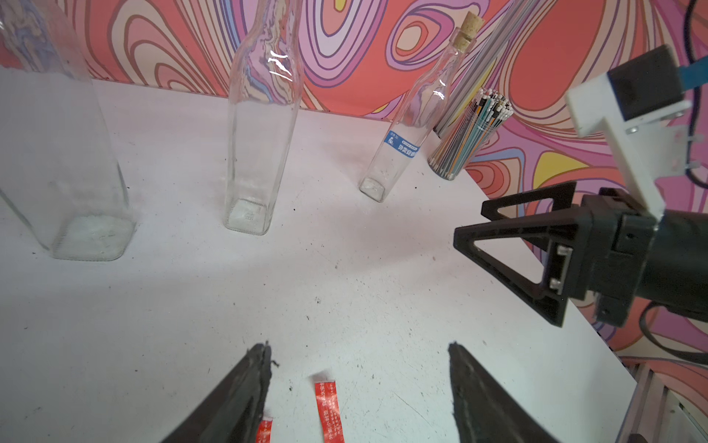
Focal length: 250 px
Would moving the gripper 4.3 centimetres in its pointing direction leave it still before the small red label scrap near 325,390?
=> Yes
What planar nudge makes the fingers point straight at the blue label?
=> Right 7.8 centimetres, up 0.6 centimetres
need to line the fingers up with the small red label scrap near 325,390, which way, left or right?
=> Left
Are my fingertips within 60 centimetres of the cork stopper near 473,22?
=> Yes
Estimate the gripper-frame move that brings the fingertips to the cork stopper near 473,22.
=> Right 13.6 centimetres, up 14.7 centimetres, forward 28.9 centimetres
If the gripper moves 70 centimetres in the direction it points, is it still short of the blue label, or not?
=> No
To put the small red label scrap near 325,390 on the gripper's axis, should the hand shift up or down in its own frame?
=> Down
